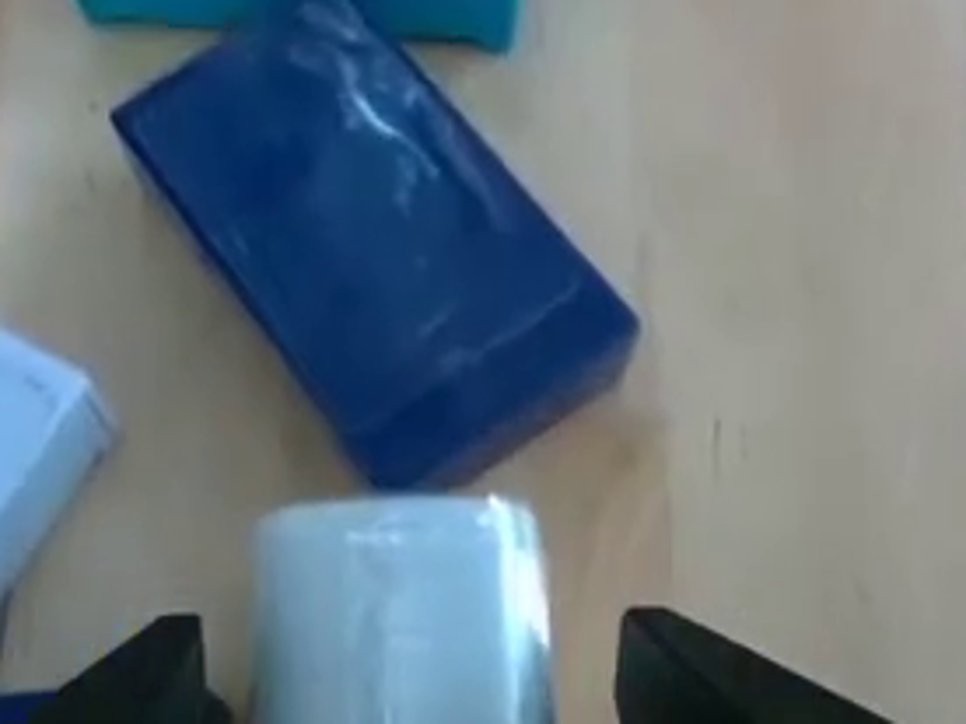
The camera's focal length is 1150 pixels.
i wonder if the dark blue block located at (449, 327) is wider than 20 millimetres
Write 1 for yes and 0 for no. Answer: 1
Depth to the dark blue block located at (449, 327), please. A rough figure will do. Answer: 0.13 metres
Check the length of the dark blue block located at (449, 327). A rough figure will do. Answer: 0.06 metres
